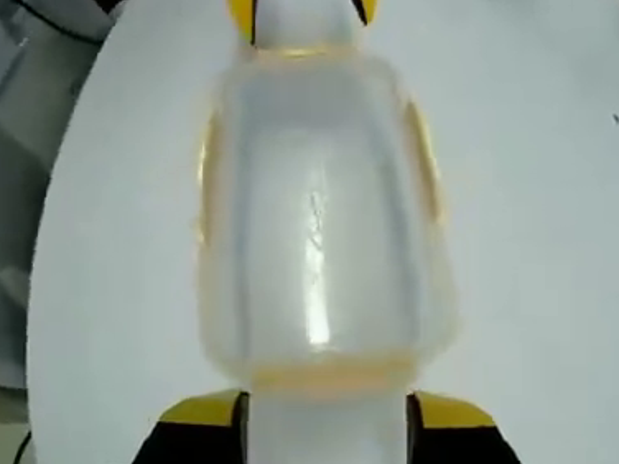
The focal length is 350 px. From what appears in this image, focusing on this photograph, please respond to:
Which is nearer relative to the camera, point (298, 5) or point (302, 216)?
point (302, 216)

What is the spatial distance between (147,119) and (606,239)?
1.333ft

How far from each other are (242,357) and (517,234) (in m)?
0.204

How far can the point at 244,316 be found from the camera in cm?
20.6

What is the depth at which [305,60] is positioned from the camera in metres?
0.285

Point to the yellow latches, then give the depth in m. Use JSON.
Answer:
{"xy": [311, 372], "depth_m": 0.192}

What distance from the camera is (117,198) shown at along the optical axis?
241 millimetres

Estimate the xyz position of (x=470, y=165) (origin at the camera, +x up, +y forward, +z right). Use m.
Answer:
(0.051, 0.240, 0.120)

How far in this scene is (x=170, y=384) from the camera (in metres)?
0.190

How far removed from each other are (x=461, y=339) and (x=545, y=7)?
0.502 metres

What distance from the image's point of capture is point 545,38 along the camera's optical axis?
312mm

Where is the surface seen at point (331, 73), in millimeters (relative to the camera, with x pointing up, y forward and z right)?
(137, 278, 18)

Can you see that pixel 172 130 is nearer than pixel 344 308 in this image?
No

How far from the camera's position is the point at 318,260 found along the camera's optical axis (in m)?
0.217

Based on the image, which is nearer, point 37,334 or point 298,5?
point 37,334

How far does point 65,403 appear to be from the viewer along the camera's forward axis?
183 mm

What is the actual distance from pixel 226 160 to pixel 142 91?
132 millimetres

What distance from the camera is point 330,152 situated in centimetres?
24.7
